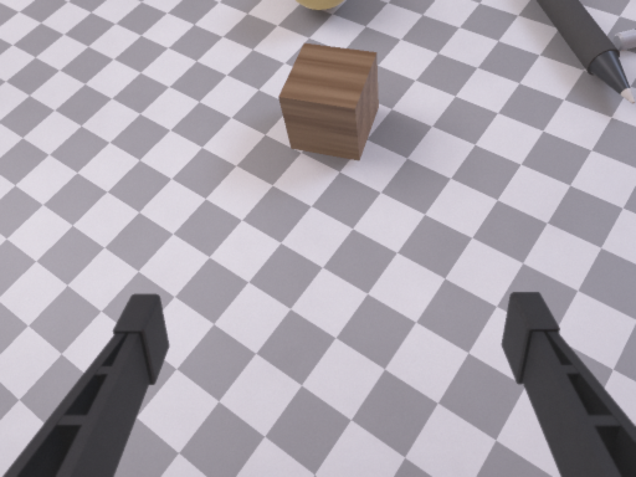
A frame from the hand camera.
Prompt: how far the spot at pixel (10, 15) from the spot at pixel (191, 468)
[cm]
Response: It comes to 30 cm.

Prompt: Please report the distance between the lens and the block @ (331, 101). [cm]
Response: I'd estimate 23 cm.

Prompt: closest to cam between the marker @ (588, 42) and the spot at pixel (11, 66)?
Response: The nearer one is the marker @ (588, 42).

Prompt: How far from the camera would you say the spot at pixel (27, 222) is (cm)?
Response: 26 cm from the camera.

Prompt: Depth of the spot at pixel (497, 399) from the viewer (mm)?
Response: I'd estimate 194 mm.

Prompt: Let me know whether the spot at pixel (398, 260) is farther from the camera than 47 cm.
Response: No.

